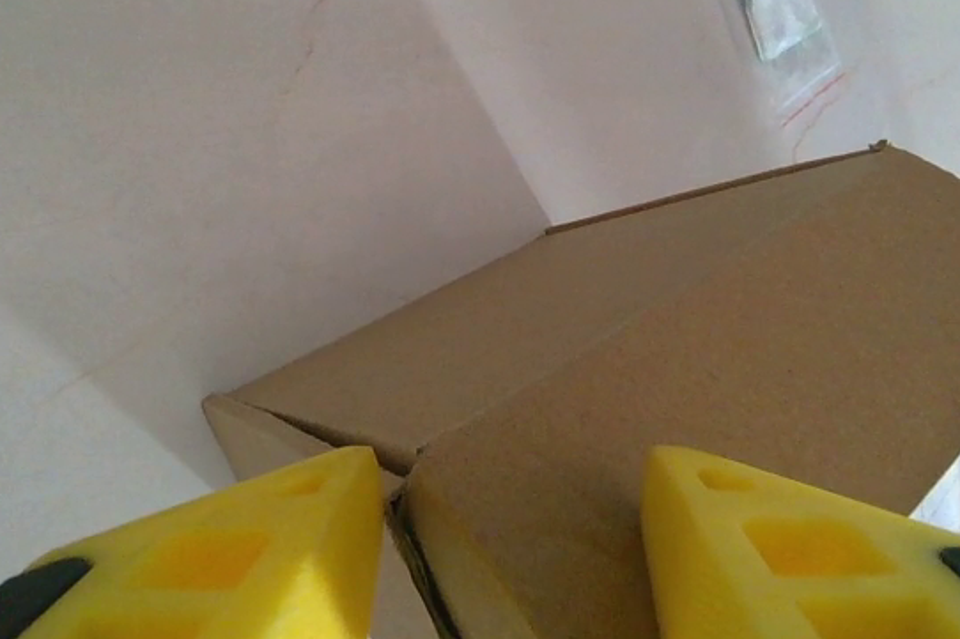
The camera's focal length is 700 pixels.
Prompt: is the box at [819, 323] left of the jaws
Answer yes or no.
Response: No

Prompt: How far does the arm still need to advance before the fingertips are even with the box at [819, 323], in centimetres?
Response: Still 3.8 centimetres.

